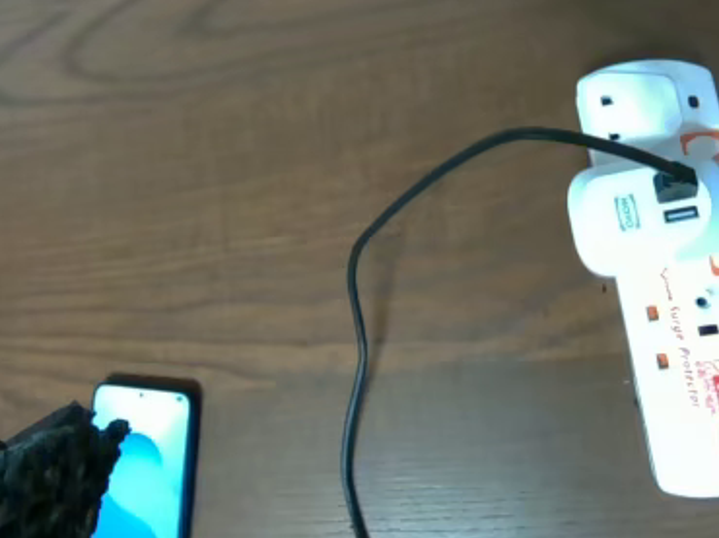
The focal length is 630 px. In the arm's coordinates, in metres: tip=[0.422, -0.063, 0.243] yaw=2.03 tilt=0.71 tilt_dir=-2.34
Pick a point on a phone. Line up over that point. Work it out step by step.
Phone: pixel (142, 527)
Where the gripper would land: (529, 386)
Offset right in the picture ~ -0.228 m
Offset up in the picture ~ -0.086 m
Picture right, in the arm's axes = (cos(yaw), sin(yaw)) = (cos(2.03), sin(2.03)) = (-0.443, 0.896)
Picture up, in the arm's axes = (-sin(yaw), cos(yaw)) = (-0.896, -0.443)
Move = offset right * picture right + offset up * picture up = -0.228 * (-0.443, 0.896) + (-0.086) * (-0.896, -0.443) = (0.178, -0.166) m
New position = tip + move = (0.422, -0.063) + (0.178, -0.166) = (0.600, -0.229) m
Length of the move = sqrt(0.178**2 + (-0.166)**2) = 0.243 m
Lined up to begin with (within 0.02 m)? 0.243 >= 0.02, so no
